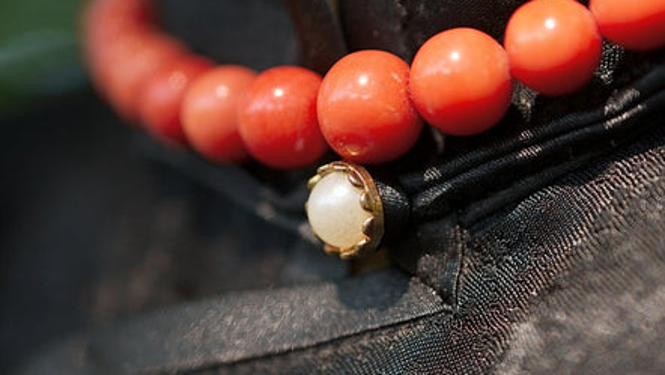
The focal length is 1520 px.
To fit around the orange-red bead at column 369, row 107, the fingers should spread 12 millimeters.
The 3D distance between the pearl-like stone at column 339, row 208 and the orange-red bead at column 369, row 107 comes to 11 millimeters.
By my estimate, the pearl-like stone at column 339, row 208 is 161 millimeters from the camera.
The orange-red bead at column 369, row 107 has a depth from the camera of 159 millimeters.
